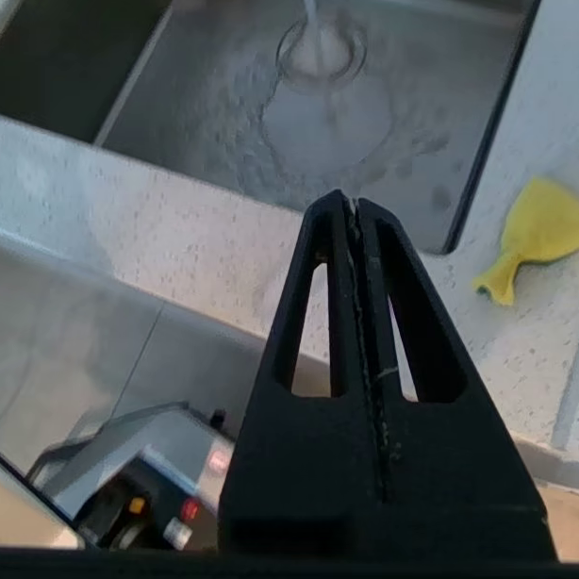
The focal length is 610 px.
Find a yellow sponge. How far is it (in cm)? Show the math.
Position in the image: (537, 236)
Endpoints: (501, 305), (573, 192)
Apparent span = √((573 - 501)² + (305 - 192)²) = 134 px
Actual span ≈ 10.4 cm
Distance from the camera = focal length · actual span / apparent span = 610 · 10.4 / 134 = 47.3 cm
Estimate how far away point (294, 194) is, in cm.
71.9
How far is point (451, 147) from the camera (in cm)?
70.1
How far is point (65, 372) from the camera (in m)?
1.348
